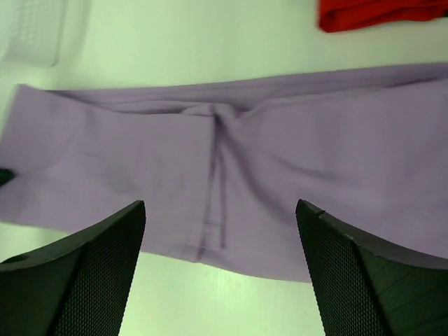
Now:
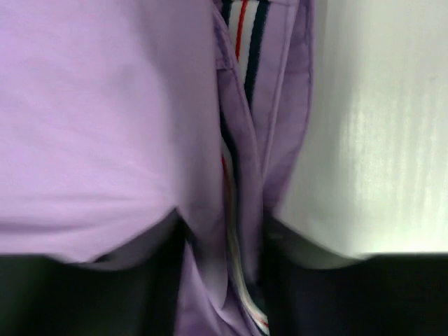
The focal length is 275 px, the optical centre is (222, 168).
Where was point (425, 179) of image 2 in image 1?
out of view
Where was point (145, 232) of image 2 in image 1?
on the gripper
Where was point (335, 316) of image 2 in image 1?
on the gripper
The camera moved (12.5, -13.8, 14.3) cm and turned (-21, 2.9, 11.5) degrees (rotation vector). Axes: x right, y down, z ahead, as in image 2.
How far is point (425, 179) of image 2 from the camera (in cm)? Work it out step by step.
Match in image 1: out of view, so can't triangulate
Depth ≈ 12.3 cm
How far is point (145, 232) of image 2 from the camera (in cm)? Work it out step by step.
Match in image 1: it moves with the camera, so can't triangulate
Depth ≈ 10.0 cm
